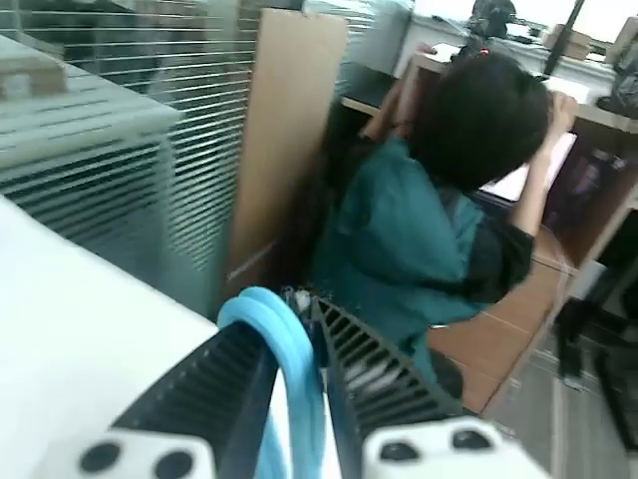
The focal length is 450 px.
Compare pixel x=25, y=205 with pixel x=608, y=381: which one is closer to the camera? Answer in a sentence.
Measured from the camera, the closer of pixel x=25, y=205 and pixel x=608, y=381 is pixel x=25, y=205.
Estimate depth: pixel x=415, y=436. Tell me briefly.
Pixel x=415, y=436 is at a depth of 0.075 m.
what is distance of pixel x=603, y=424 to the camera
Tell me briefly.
The distance from the camera to pixel x=603, y=424 is 1.726 m.
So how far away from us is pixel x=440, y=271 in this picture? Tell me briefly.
The camera's distance to pixel x=440, y=271 comes out to 0.852 m.
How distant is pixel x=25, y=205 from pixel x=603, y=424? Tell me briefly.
From pixel x=603, y=424 to pixel x=25, y=205 it is 1.996 m.
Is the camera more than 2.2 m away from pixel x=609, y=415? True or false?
False.
